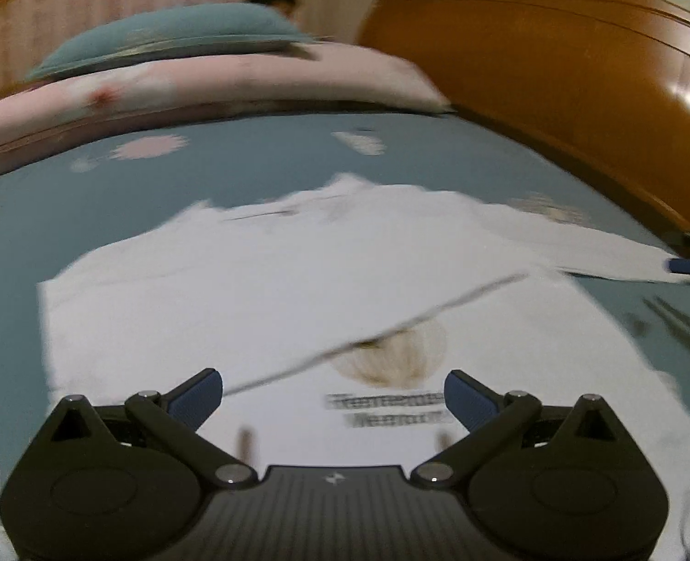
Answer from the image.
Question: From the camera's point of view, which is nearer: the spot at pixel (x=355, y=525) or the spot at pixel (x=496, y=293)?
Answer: Of the two, the spot at pixel (x=355, y=525) and the spot at pixel (x=496, y=293), the one nearest the camera is the spot at pixel (x=355, y=525).

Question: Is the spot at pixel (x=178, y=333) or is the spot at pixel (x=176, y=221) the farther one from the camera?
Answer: Between the spot at pixel (x=178, y=333) and the spot at pixel (x=176, y=221), the one lying at greater depth is the spot at pixel (x=176, y=221).

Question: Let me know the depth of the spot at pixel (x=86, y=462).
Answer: Measured from the camera, the spot at pixel (x=86, y=462) is 0.049 meters away.

